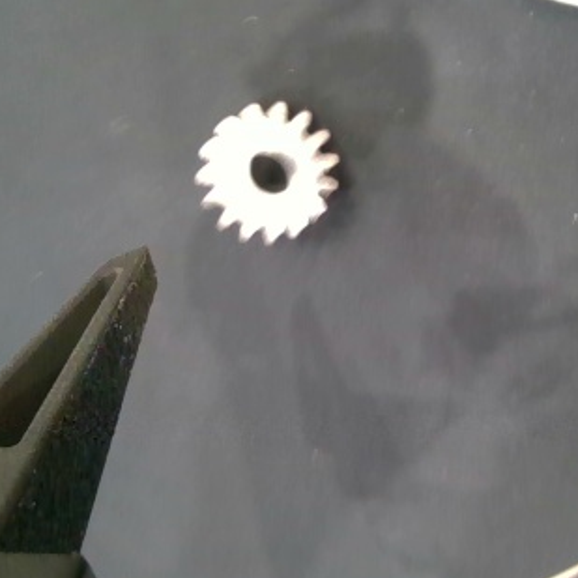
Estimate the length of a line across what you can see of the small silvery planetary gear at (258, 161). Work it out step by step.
Real size ~ 4.1 cm
Edges: (226, 120), (307, 223)
Size in the image = sqrt((307 - 226)**2 + (223 - 120)**2) = 131 px
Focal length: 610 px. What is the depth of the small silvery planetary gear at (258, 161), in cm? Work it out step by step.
Depth = focal length * real size / size in the image = 610 * 4.1 / 131 = 19.1 cm
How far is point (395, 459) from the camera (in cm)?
26.1
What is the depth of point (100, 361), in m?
0.097
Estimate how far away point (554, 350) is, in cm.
24.5
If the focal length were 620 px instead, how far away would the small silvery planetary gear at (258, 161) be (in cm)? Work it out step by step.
Depth = focal length * real size / size in the image = 620 * 4.1 / 131 = 19.4 cm
